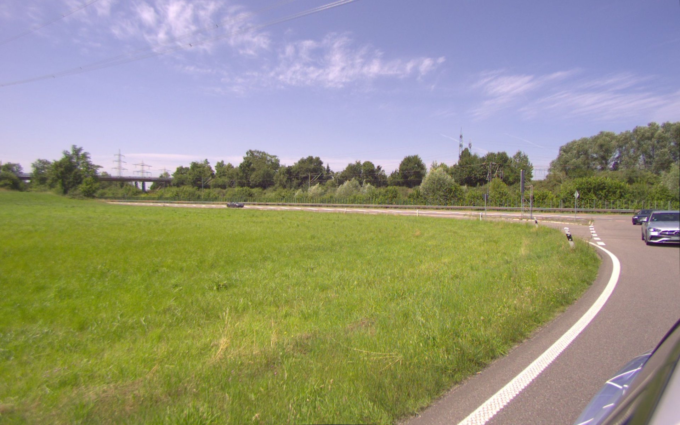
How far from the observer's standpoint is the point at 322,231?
24184 mm

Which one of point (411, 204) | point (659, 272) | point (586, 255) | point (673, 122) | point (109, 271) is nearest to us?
point (659, 272)

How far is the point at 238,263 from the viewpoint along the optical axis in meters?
12.2

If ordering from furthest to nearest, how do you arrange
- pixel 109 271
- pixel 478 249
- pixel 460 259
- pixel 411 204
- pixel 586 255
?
pixel 411 204 > pixel 478 249 > pixel 460 259 > pixel 109 271 > pixel 586 255

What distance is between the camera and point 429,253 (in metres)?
14.7

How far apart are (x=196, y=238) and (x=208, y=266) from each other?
24.9 ft

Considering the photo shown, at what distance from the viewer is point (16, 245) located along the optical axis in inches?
626

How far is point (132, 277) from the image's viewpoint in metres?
9.68

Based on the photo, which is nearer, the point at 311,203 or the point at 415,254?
the point at 415,254

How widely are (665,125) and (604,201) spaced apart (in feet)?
154

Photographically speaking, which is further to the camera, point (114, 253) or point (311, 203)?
point (311, 203)

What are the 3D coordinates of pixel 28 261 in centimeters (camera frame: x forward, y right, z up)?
(1183, -1034, -172)

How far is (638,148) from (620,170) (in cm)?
712

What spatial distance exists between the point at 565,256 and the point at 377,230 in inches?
602

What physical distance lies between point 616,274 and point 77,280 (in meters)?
13.4

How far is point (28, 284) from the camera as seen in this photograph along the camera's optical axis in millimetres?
8680

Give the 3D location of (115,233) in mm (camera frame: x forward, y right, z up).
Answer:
(21312, -13352, -1463)

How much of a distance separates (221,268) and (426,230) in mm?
17385

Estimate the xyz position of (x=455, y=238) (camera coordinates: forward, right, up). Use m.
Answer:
(20.86, 7.15, -1.70)

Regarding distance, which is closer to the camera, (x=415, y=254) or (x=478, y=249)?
(x=415, y=254)

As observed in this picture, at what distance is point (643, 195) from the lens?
49440mm

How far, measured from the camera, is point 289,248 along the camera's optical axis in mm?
15903

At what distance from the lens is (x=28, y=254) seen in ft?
41.7
